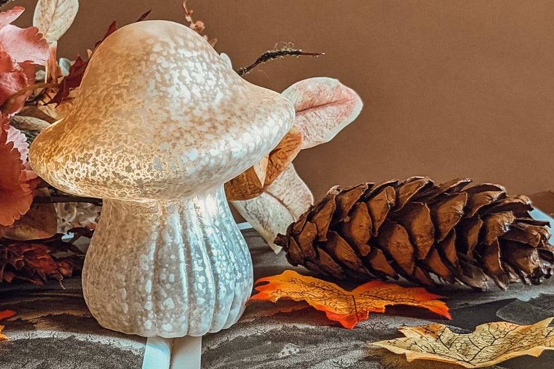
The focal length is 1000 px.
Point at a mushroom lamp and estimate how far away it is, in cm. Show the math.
Pixel: (161, 178)
Endpoints: (159, 20), (167, 335)
Size in the image = sqrt((167 - 159)**2 + (335 - 20)**2) = 315 px
Physical size ~ 11.6 cm
Depth = focal length * physical size / size in the image = 1000 * 11.6 / 315 = 36.8 cm
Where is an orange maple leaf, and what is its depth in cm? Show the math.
Pixel: (344, 297)
Endpoints: (255, 289), (447, 307)
Size in the image = sqrt((447 - 255)**2 + (307 - 289)**2) = 193 px
Physical size ~ 7.6 cm
Depth = focal length * physical size / size in the image = 1000 * 7.6 / 193 = 39.4 cm
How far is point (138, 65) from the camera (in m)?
0.364
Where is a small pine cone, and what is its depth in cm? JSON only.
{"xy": [423, 236], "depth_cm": 39.0}
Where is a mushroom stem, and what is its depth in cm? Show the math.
Pixel: (168, 266)
Endpoints: (82, 274), (250, 258)
Size in the image = sqrt((250 - 82)**2 + (274 - 258)**2) = 169 px
Physical size ~ 6.4 cm
Depth = focal length * physical size / size in the image = 1000 * 6.4 / 169 = 37.9 cm
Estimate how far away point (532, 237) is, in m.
0.374
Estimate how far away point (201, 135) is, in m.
0.349
